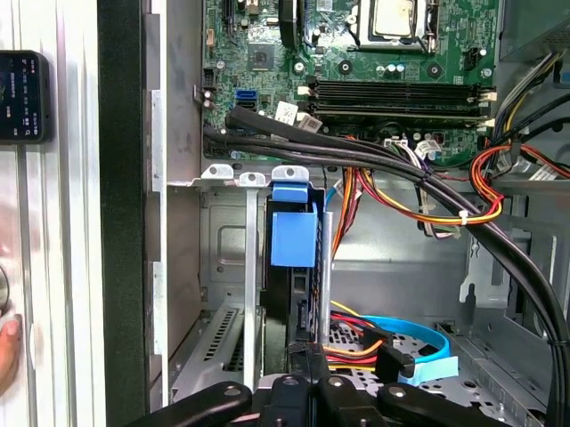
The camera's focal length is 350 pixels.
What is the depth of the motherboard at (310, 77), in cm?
29.4
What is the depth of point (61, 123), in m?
0.320
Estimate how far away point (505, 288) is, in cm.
26.6
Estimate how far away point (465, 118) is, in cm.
26.0
